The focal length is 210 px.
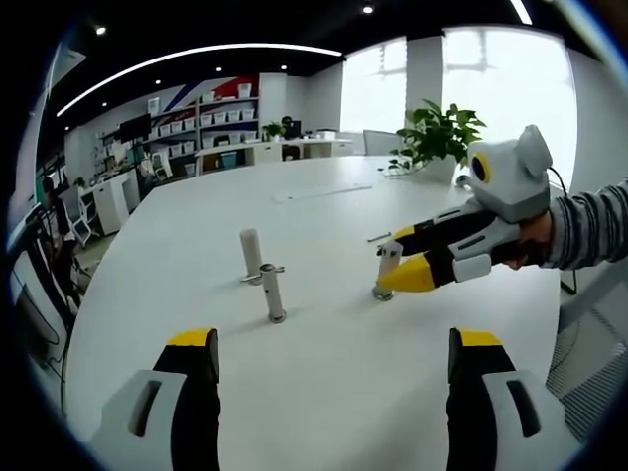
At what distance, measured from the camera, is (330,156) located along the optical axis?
10.581ft

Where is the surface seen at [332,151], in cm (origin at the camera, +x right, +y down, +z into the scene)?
(28.9, -136.1, 318.6)

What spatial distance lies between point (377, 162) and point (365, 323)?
3.680ft

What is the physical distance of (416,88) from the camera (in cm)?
216.6

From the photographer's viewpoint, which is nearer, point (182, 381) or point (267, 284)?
point (182, 381)

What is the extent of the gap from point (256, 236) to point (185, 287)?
0.124 m

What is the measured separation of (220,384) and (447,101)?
3117mm

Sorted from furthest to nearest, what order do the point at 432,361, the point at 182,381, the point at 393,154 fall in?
the point at 393,154, the point at 432,361, the point at 182,381

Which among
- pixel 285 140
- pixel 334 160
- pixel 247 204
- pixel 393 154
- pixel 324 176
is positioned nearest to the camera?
pixel 247 204

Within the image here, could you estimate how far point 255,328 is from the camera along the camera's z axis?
18.4 cm

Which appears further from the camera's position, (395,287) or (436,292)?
(436,292)

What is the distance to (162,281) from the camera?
9.31 inches

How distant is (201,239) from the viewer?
34.1 centimetres

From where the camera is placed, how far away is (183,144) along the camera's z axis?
384.1cm

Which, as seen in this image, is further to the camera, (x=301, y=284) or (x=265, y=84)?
(x=265, y=84)

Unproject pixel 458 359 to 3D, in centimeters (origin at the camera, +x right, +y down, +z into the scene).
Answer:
(5.9, 5.2, 6.0)

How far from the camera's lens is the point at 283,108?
4685 millimetres

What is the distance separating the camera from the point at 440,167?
2.414 ft

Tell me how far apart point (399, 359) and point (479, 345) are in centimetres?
10.5

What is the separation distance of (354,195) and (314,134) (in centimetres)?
361.1

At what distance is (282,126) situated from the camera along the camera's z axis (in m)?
3.007

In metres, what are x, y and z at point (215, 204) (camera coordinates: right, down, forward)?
(-0.257, -0.080, 0.501)

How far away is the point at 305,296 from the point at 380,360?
0.107 metres
